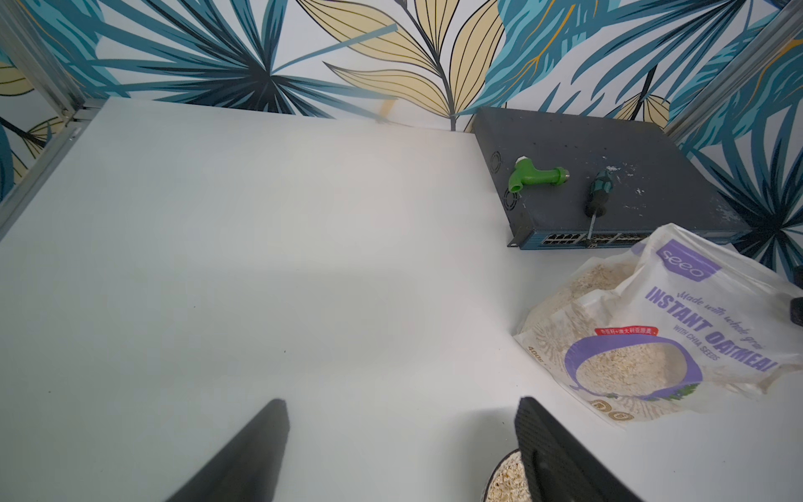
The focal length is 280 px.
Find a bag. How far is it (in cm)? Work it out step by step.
Position in the image: (665, 326)
Edge pixels: (629, 250), (703, 411)
Size in pixels = √((703 - 629)² + (411 - 250)²) = 177 px
Actual size ≈ 15.0 cm
Depth = focal length × actual size / size in pixels = 280 × 15.0 / 177 = 23.7 cm
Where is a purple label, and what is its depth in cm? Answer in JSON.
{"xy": [684, 262], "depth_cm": 20.6}
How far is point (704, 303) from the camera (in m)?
0.207
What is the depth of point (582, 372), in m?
0.299
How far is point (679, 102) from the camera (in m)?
0.620
